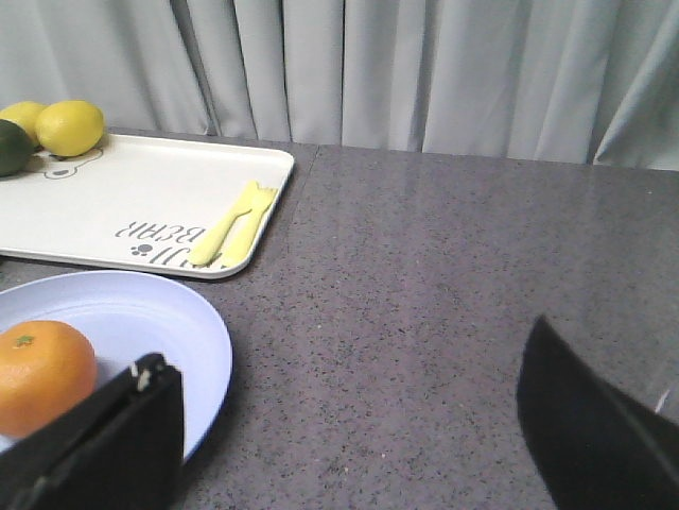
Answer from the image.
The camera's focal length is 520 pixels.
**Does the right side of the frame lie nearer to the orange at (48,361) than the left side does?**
No.

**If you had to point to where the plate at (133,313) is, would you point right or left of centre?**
Left.

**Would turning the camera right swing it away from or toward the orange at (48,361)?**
Away from.

